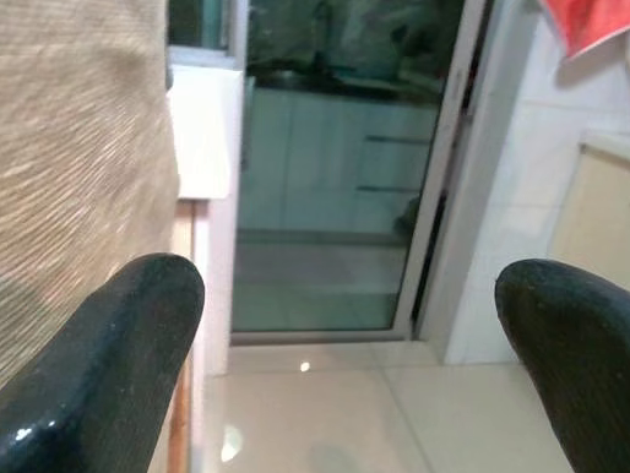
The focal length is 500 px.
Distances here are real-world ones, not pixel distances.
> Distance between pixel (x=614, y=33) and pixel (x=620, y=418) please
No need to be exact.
1213 millimetres
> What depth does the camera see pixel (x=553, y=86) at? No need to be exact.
1128 millimetres
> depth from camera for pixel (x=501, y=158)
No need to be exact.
1189 millimetres
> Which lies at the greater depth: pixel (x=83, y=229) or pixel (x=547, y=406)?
Pixel (x=83, y=229)
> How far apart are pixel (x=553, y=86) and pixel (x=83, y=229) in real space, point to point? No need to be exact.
1211 millimetres
